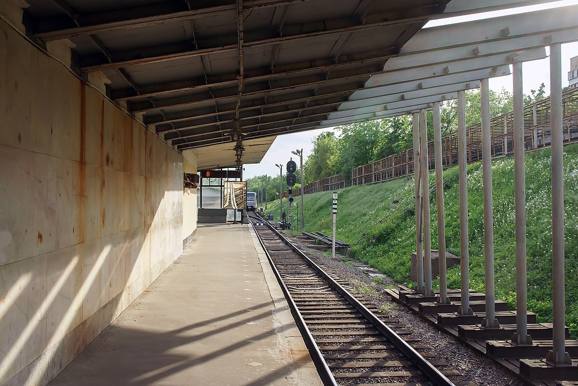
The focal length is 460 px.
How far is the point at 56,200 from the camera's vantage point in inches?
187

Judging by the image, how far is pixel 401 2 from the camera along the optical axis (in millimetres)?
5273

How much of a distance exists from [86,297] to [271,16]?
13.5 feet

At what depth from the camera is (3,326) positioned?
12.3 feet

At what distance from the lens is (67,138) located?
500 cm

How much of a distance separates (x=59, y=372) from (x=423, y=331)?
17.6 feet

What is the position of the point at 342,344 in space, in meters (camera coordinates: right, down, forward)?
(0.81, 2.28, 6.94)

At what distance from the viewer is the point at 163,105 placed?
26.6 ft

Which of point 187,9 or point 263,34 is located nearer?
point 187,9

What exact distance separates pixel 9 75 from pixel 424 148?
751cm

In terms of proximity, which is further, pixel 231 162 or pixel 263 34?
pixel 231 162

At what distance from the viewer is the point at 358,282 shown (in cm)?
1191

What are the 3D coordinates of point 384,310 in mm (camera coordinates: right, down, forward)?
(1832, 2258, 8867)

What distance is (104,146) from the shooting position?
20.8 feet

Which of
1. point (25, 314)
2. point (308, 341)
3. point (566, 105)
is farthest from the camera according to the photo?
point (566, 105)

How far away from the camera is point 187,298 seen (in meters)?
9.07

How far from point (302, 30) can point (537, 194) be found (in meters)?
10.3

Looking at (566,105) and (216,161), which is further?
(216,161)

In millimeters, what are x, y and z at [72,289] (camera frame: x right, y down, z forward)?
(-2492, 1108, 5312)

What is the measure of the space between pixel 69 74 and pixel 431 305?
693 centimetres

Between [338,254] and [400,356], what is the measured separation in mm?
12131

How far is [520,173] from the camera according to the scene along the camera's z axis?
6387 millimetres

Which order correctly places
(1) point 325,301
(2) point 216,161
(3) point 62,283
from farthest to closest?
(2) point 216,161, (1) point 325,301, (3) point 62,283
